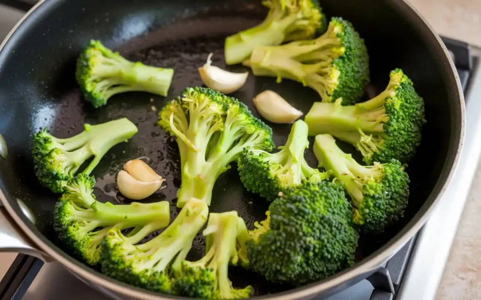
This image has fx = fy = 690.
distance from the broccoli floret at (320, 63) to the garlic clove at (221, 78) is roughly 0.059 m
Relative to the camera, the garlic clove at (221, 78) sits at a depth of 0.411 m.
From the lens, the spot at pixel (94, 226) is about 0.351 m away.
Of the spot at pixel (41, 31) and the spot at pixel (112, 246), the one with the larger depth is the spot at pixel (41, 31).
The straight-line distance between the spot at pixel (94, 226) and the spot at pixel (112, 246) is 0.026 m.
